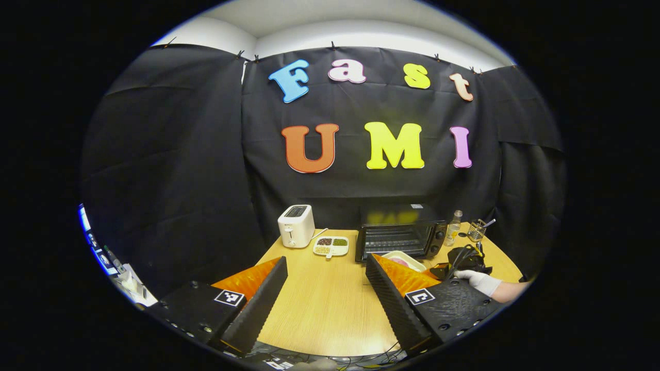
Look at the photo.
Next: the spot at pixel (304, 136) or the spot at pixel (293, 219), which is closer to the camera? the spot at pixel (293, 219)
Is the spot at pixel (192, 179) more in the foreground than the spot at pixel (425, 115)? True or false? true
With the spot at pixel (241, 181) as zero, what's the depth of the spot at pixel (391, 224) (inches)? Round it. -12 inches
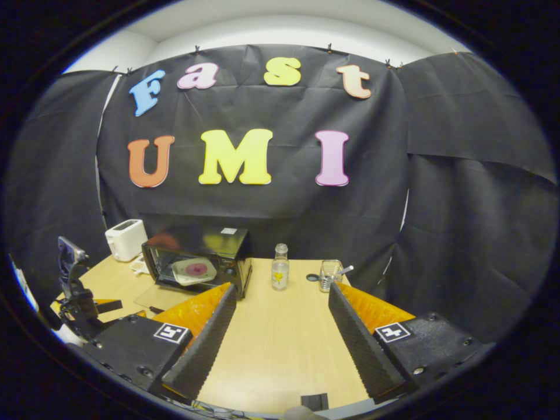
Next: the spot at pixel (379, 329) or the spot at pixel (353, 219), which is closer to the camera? the spot at pixel (379, 329)
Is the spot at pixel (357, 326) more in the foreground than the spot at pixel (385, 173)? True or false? true
